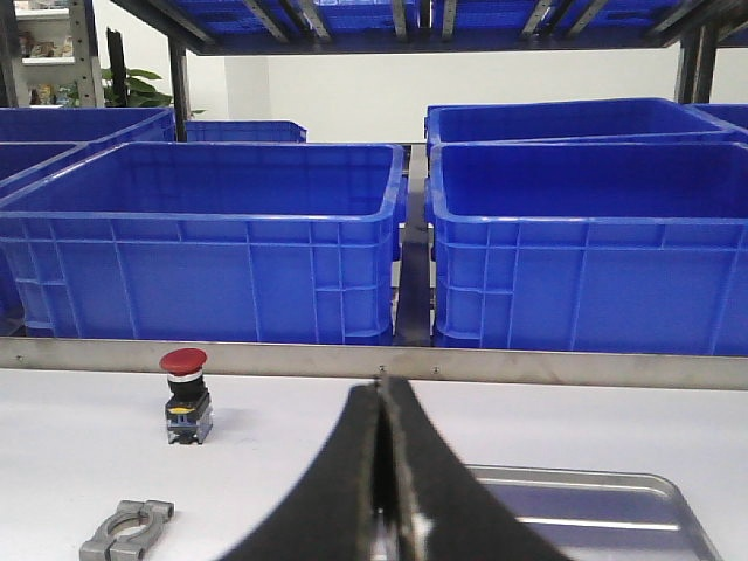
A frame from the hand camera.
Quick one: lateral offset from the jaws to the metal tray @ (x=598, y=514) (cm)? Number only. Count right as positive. 15.6
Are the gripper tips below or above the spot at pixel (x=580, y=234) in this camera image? below
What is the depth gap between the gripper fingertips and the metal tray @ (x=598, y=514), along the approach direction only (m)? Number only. 0.225
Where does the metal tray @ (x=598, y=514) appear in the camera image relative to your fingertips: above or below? below
